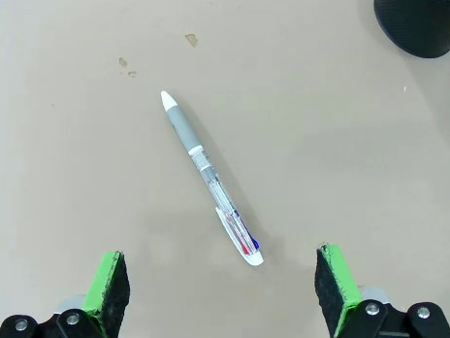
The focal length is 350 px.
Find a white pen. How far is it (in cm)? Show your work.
Location: (210, 178)
Opposite edges: (161, 94), (257, 264)
Span in the image = sqrt((257 - 161)^2 + (264 - 94)^2) = 195 px
Real span: about 14.0 cm
Depth = focal length * real span / span in the image = 350 * 14.0 / 195 = 25.1 cm
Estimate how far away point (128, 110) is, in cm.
26.4
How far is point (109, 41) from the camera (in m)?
0.274
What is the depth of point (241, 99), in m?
0.253
